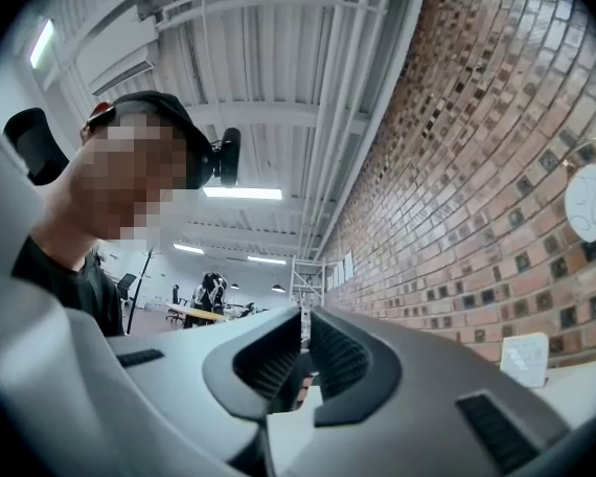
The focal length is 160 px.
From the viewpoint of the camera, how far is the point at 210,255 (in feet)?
16.422

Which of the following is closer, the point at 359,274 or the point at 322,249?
the point at 359,274

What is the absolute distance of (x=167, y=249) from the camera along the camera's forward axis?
191.90 inches

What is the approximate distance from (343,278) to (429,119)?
1.733 m

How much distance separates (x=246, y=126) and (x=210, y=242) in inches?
159.15

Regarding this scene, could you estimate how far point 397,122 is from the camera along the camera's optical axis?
80.3 centimetres

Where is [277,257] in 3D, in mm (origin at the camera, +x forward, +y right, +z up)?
(4777, -620, -590)

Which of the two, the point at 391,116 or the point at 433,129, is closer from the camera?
the point at 433,129

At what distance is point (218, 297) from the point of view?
321.1 centimetres

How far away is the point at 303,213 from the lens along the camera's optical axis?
9.130ft

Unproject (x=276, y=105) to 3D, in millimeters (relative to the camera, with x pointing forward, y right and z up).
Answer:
(1431, -263, 1496)

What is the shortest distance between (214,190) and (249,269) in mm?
3307

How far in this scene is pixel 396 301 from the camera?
80.2 centimetres

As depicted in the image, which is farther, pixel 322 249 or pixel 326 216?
pixel 322 249

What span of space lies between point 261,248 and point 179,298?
331.2 cm

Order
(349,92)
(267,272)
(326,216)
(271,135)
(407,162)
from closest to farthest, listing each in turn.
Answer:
(407,162) < (349,92) < (271,135) < (326,216) < (267,272)

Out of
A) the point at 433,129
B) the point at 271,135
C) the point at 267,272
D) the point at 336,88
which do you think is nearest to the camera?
the point at 433,129

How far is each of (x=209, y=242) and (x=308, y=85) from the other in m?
4.943

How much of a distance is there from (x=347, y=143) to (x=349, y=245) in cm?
133.7

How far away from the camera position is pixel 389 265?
926 mm

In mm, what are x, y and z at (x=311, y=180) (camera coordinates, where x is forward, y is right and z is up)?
(2018, 171, 777)

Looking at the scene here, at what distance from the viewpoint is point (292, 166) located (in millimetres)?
2338

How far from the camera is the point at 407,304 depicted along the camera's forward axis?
706 millimetres
